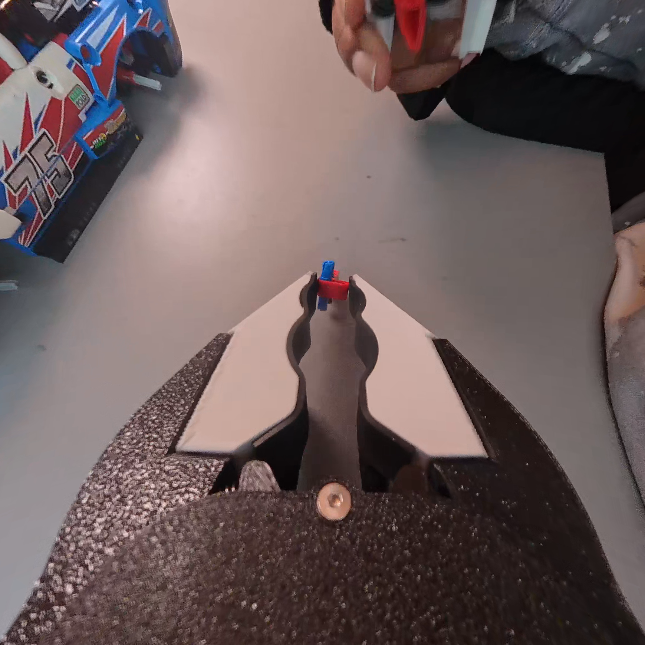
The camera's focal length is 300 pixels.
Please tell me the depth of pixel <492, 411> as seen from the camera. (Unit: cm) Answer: 7.2 centimeters
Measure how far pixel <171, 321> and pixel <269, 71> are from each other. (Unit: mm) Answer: 201 millimeters
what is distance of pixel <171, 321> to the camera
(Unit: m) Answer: 0.163 meters
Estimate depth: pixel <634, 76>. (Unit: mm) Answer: 200 millimeters
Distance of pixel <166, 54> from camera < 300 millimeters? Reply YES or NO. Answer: YES
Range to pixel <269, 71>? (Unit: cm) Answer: 21.9 centimeters
